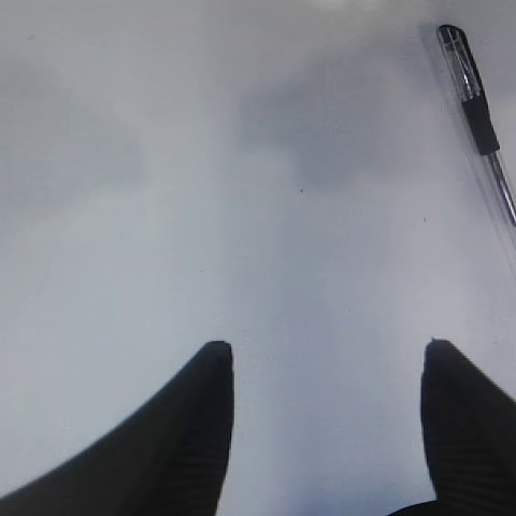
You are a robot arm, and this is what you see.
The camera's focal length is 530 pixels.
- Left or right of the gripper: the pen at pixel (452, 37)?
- right
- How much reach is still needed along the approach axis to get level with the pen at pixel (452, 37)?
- about 18.2 cm
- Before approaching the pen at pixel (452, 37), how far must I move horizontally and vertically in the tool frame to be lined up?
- right: 6.2 cm, up: 7.2 cm
